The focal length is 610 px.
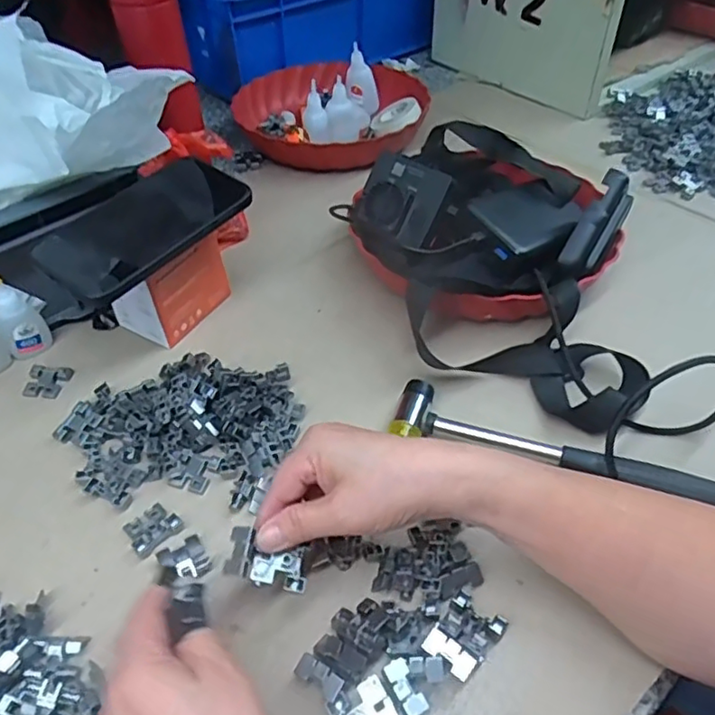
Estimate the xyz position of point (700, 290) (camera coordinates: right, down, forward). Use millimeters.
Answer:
(327, -64, 582)

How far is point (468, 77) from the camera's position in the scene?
3.098 feet

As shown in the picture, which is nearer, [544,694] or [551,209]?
[544,694]

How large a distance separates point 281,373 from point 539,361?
0.205 meters

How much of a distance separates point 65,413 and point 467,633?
338mm

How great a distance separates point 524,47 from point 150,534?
80.9 cm

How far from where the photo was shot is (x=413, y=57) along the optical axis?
1003mm

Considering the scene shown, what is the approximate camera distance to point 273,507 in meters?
0.347

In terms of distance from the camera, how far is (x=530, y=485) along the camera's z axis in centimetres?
32.3

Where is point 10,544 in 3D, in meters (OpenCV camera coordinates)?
(-0.229, 0.123, 0.402)

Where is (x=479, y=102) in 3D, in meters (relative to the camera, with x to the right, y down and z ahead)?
(0.179, -0.373, 0.894)

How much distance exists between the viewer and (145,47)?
63.1 centimetres

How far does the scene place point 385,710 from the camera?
313mm

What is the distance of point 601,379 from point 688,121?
47.8 centimetres

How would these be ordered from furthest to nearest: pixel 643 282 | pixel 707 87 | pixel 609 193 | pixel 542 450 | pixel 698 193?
pixel 707 87, pixel 698 193, pixel 643 282, pixel 609 193, pixel 542 450

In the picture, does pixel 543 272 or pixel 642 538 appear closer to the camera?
pixel 642 538

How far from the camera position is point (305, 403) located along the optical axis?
1.545 ft

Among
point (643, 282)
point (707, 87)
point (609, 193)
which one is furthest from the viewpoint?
point (707, 87)

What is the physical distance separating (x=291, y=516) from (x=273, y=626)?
0.247 feet

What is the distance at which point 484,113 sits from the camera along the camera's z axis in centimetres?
88.1

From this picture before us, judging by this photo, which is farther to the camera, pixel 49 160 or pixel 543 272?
pixel 543 272

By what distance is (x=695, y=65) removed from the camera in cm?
93.0
